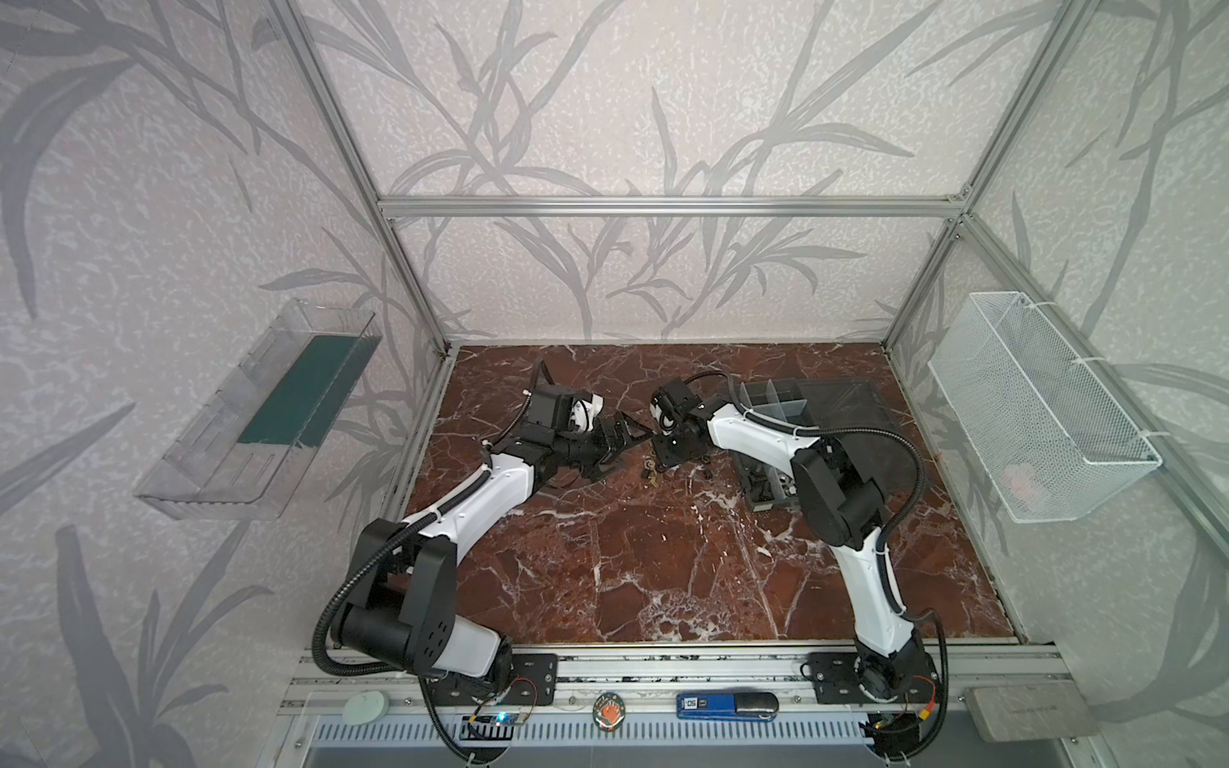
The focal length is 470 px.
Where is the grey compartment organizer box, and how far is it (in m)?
(779, 399), 1.055 m
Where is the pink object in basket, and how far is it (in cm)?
(1020, 480), 76.6 cm
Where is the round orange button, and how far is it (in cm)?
(609, 708), 71.9 cm
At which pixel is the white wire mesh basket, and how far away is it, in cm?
(1069, 444), 61.8 cm
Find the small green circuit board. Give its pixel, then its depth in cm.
(497, 719), 72.0 cm
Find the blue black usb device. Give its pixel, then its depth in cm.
(740, 705), 68.8 cm
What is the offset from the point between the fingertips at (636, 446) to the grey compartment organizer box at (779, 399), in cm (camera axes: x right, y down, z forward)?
31.5, -7.8, 20.3
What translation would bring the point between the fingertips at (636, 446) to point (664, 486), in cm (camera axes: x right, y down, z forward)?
5.5, 10.0, 13.3
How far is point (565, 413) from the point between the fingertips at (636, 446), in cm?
18.2
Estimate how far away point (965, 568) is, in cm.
87.4
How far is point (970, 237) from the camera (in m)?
0.968
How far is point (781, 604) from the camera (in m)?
0.831
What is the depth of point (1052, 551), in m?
0.795
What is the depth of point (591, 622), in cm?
81.4
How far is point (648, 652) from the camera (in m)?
0.787
